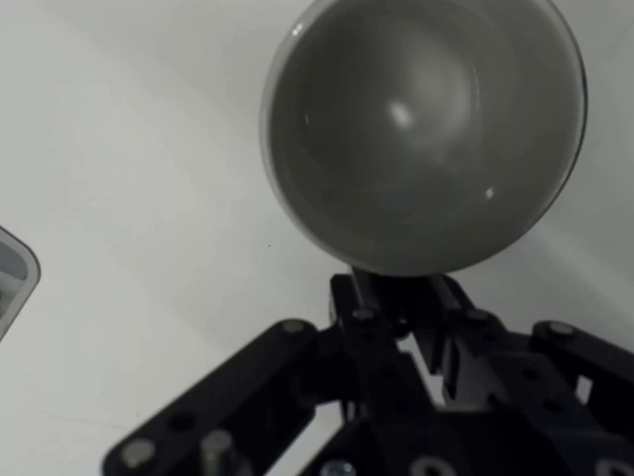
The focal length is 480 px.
> distance camera the cup at (427, 133)
In millimeters, please. No need to be exact. Return JSON.
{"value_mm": 208}
> distance camera point (617, 87)
In millimeters, please. No need to be exact. Return JSON.
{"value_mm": 222}
> distance camera point (29, 322)
In millimeters, please. No need to be exact. Return JSON.
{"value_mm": 295}
> distance camera point (415, 442)
In millimeters, please. No need to be exact. Return JSON.
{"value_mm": 78}
> distance camera point (582, 283)
In millimeters, please. No need to be exact. Return JSON.
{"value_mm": 253}
> distance camera point (206, 200)
In millimeters, please. No need to be exact. Return JSON.
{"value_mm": 257}
> Say how far the cup at (427, 133) is from point (256, 381). In millimeters, please. No need to be exact. Return JSON.
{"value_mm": 143}
> Let me know the depth of point (256, 381). In millimeters, please. No need to be exact. Return JSON.
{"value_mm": 102}
